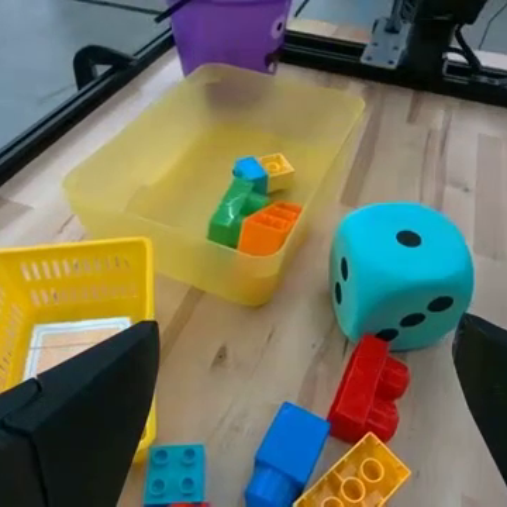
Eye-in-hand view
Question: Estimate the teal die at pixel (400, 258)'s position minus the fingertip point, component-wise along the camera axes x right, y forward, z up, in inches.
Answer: 3.0, 7.2, 0.7

